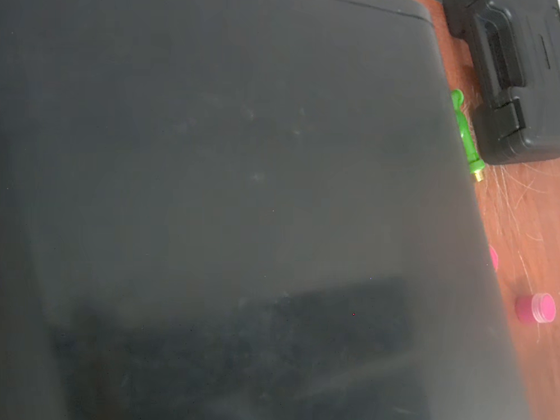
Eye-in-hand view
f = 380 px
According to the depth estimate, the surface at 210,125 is 11.2 centimeters from the camera.
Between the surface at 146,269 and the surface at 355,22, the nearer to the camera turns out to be the surface at 146,269.
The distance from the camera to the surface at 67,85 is 10.2 centimeters.
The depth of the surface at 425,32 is 16.2 centimeters.
